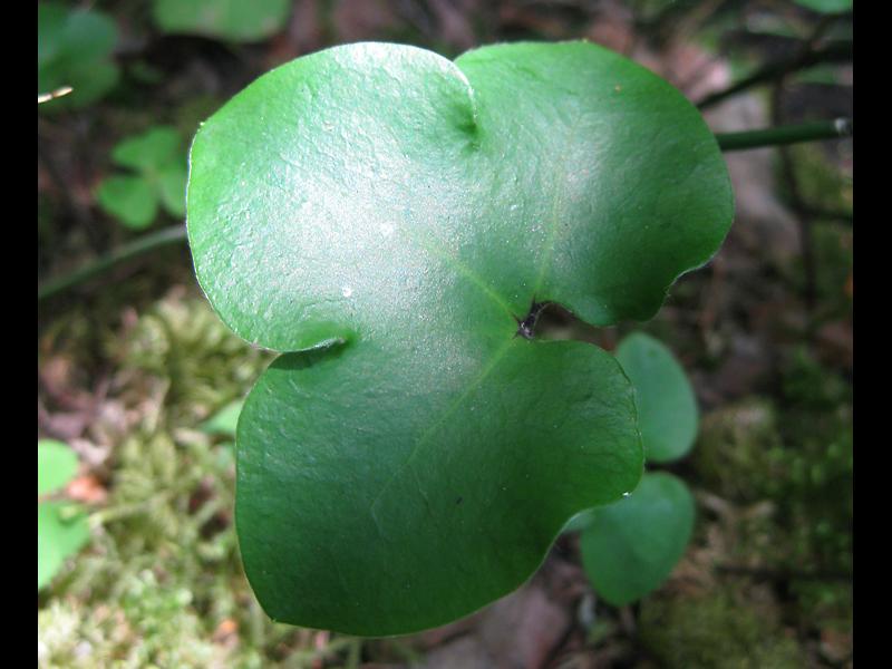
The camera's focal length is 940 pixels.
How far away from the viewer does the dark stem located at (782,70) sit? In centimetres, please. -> Approximately 13.5 centimeters
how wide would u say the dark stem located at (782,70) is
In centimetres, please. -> Approximately 0.2 centimeters
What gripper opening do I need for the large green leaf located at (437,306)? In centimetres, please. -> Approximately 6.1 centimeters
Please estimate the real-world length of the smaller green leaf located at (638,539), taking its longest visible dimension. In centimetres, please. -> Approximately 1.8 centimeters
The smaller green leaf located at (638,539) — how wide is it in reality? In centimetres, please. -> Approximately 1.2 centimeters
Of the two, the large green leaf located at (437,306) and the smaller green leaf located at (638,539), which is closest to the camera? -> The large green leaf
